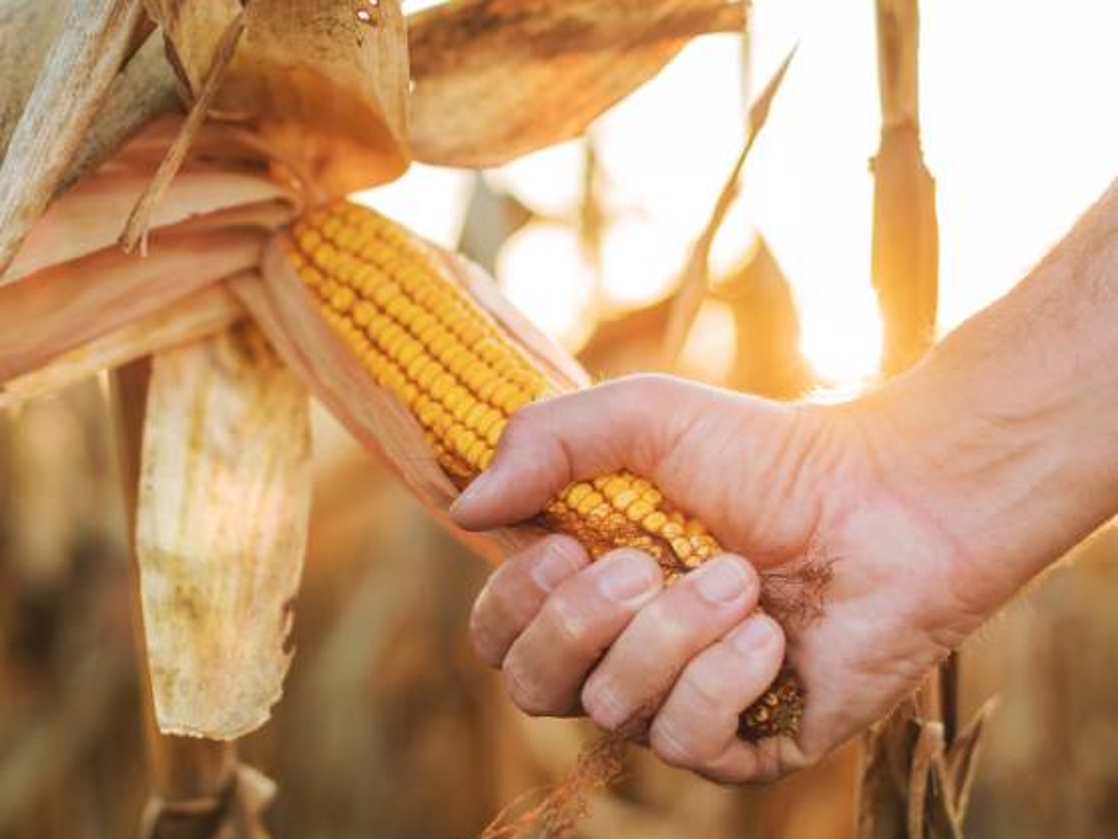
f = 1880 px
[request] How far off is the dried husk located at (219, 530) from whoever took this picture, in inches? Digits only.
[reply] 19.8
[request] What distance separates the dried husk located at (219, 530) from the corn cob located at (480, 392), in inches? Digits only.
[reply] 3.5
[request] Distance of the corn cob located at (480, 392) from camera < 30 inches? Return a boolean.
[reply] true
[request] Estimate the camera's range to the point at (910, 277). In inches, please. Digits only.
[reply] 19.2
